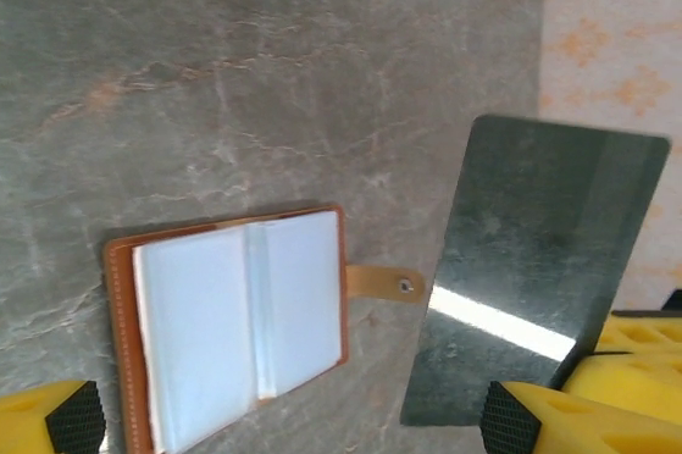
How far apart are the fingertips and the dark glossy rectangle near x=537, y=273?
a: 42 millimeters b: 216 millimeters c: 72 millimeters d: 125 millimeters
-> c
